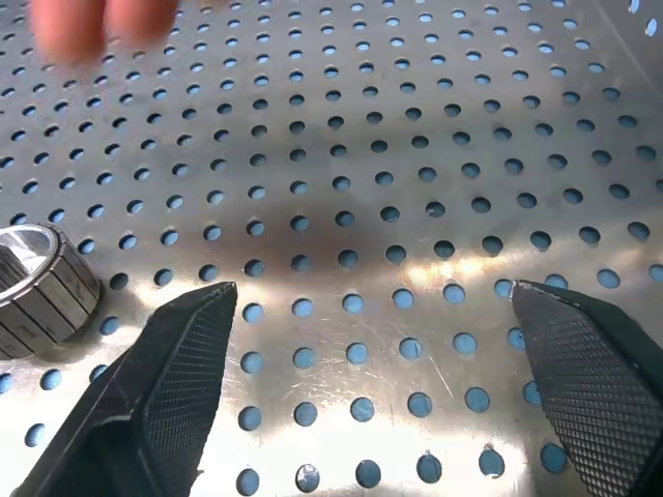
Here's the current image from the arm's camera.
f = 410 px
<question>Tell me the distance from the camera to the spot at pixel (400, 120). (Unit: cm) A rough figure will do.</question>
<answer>18 centimeters</answer>
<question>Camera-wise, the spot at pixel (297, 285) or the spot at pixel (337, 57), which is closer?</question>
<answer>the spot at pixel (297, 285)</answer>
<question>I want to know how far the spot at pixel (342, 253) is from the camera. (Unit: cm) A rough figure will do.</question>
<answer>15 centimeters</answer>
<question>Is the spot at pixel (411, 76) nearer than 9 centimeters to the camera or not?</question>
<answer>nope</answer>
